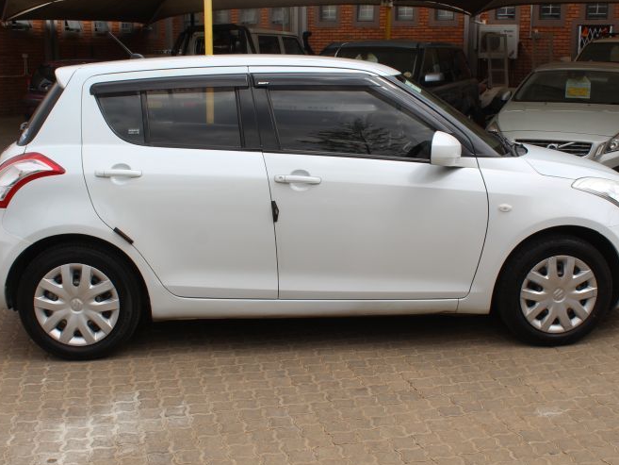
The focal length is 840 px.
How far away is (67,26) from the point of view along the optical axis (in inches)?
874

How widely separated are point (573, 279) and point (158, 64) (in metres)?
2.77

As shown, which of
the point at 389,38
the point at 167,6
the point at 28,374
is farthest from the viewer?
the point at 167,6

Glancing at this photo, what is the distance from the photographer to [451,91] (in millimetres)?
13595

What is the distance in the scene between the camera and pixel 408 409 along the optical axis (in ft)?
14.1

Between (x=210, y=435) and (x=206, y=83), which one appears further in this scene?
(x=206, y=83)

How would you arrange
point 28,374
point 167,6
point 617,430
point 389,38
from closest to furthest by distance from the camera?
1. point 617,430
2. point 28,374
3. point 389,38
4. point 167,6

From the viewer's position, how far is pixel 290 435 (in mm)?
4029

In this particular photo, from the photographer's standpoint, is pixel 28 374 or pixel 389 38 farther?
pixel 389 38

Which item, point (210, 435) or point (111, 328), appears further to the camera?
point (111, 328)

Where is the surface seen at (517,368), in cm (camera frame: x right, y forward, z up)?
(119, 480, -78)

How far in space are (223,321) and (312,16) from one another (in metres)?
19.3

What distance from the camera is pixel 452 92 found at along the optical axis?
1363 cm

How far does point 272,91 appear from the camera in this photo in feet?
16.2

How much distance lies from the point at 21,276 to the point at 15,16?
13.8 metres

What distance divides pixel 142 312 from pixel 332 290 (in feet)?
4.68

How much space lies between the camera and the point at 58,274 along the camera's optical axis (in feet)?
15.7

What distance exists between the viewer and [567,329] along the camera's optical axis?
5.05 meters

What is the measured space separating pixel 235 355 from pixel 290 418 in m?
0.96

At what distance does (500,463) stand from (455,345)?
1.49 m

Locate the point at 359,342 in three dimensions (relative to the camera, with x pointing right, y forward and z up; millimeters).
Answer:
(312, 5250, -689)

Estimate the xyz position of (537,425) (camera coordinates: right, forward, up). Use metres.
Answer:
(1.11, 4.09, -0.94)

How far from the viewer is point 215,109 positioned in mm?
4896
